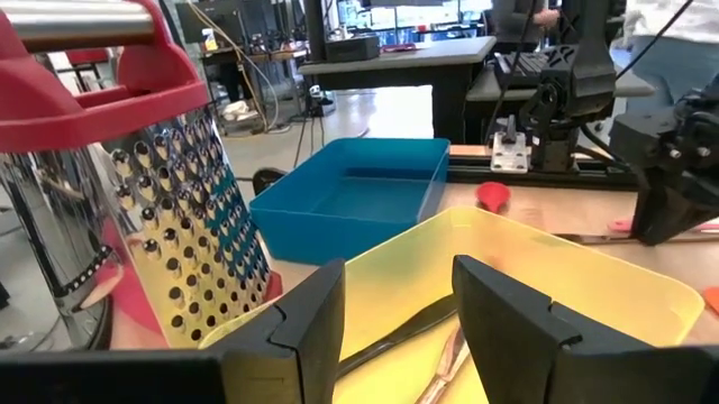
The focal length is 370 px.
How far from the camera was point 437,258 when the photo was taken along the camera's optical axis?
321 mm

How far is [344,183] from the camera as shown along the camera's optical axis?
59.9 cm

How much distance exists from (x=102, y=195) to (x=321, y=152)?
1.259 ft

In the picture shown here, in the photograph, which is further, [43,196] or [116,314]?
[116,314]

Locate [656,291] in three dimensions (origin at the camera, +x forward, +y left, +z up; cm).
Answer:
(22.4, -18.3, -5.3)

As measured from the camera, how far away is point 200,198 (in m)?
0.243

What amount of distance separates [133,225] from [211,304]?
79 mm

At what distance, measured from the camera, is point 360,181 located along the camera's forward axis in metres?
0.602

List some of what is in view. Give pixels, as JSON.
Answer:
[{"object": "yellow tray", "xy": [583, 294]}]

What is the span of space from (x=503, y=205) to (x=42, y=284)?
247.4 cm

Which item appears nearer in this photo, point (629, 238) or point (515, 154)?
point (629, 238)

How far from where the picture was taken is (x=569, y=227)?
1.371 ft

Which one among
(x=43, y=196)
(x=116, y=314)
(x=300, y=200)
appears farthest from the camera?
(x=300, y=200)

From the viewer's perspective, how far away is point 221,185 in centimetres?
26.6

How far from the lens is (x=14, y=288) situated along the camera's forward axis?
76.88 inches

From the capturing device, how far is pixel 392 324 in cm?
30.4

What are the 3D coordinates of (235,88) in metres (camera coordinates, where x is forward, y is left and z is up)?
(4.664, 1.637, 1.515)

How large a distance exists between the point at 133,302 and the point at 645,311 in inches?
12.56
